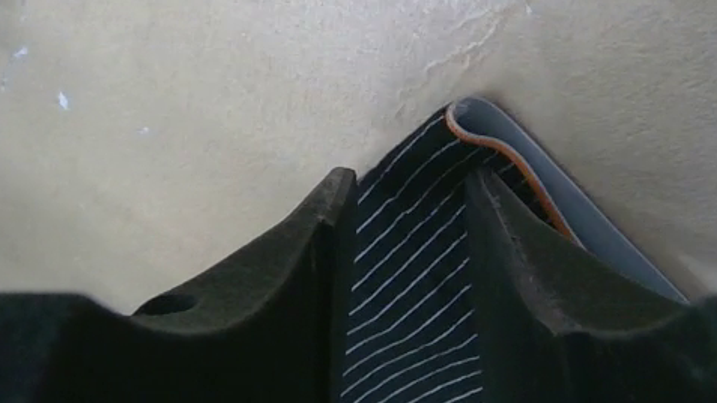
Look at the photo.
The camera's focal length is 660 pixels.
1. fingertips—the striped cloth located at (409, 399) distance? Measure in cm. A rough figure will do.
8 centimeters in a straight line.
